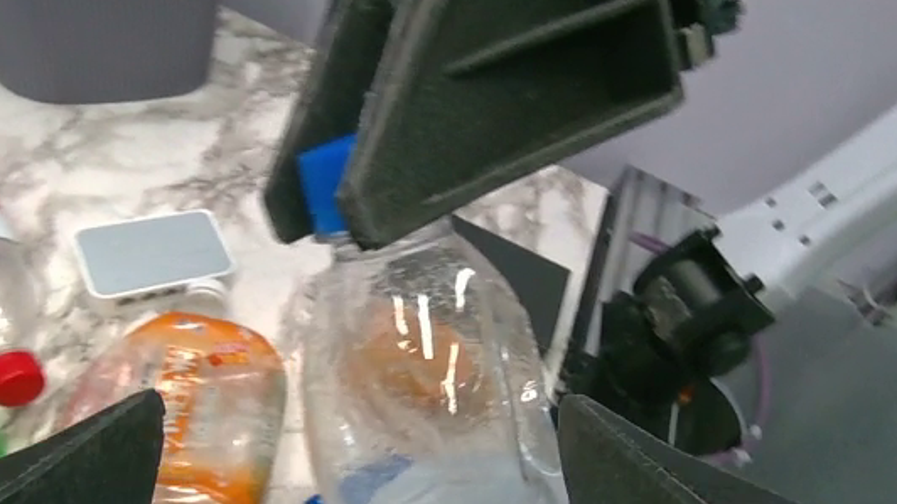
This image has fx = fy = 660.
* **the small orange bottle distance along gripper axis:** 15.7 centimeters
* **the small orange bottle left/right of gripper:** Left
